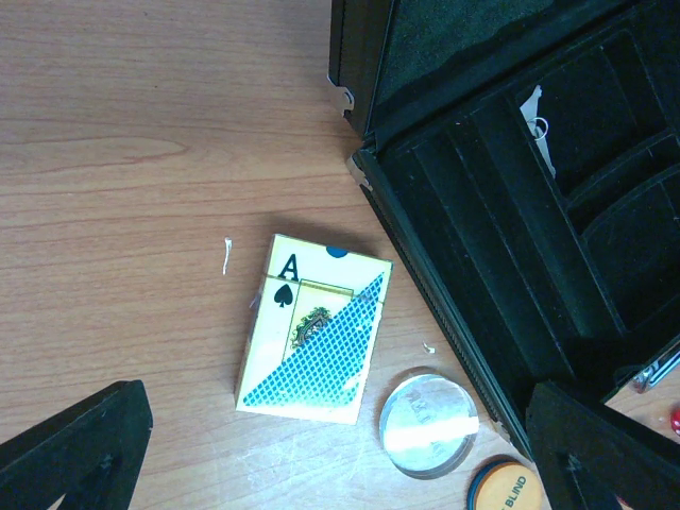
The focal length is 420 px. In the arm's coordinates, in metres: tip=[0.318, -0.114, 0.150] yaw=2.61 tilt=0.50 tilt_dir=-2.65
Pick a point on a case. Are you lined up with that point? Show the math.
Case: pixel (537, 244)
Going straight down, the gripper lands at: (276, 323)
Offset right in the picture ≈ 0.160 m
Offset up in the picture ≈ 0.040 m
Picture right, in the arm's axes = (cos(yaw), sin(yaw)) = (cos(2.61), sin(2.61)) = (-0.862, 0.507)
Picture up, in the arm's axes = (-sin(yaw), cos(yaw)) = (-0.507, -0.862)
Move = offset right · picture right + offset up · picture up = 0.160 · (-0.862, 0.507) + 0.040 · (-0.507, -0.862) = (-0.158, 0.047) m
Target = tip + move = (0.318, -0.114) + (-0.158, 0.047) = (0.160, -0.067) m
Length of the move = √((-0.158)² + 0.047²) = 0.165 m
Lined up (within 0.02 m)? 0.165 ≥ 0.02, so no
